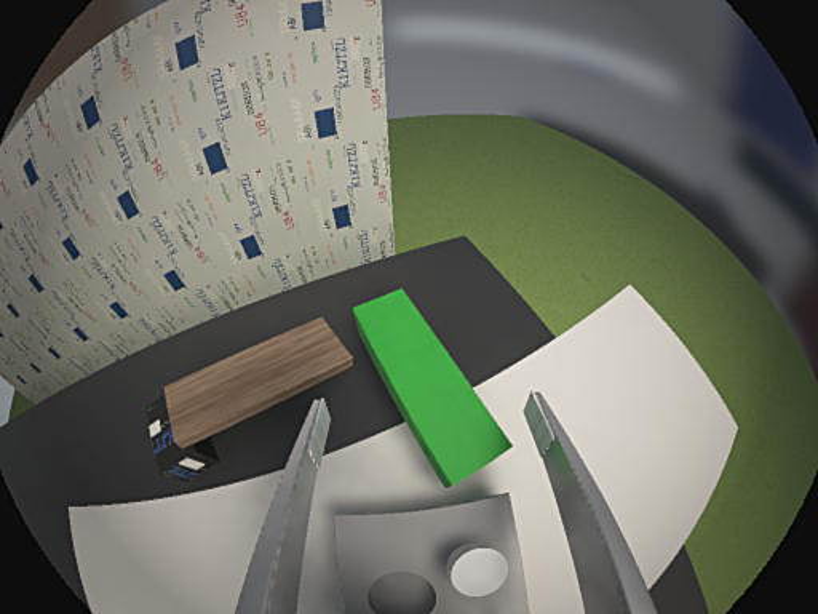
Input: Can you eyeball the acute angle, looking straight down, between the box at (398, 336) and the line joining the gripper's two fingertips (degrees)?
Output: 63 deg.
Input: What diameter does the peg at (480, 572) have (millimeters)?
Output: 25 mm.
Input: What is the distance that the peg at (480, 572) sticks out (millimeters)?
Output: 17 mm.
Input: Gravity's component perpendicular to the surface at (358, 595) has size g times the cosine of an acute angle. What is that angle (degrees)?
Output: 1 deg.
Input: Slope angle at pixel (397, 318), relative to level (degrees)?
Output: 0 deg.
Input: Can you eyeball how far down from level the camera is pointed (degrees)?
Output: 50 deg.
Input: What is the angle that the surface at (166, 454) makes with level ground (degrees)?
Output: 0 deg.
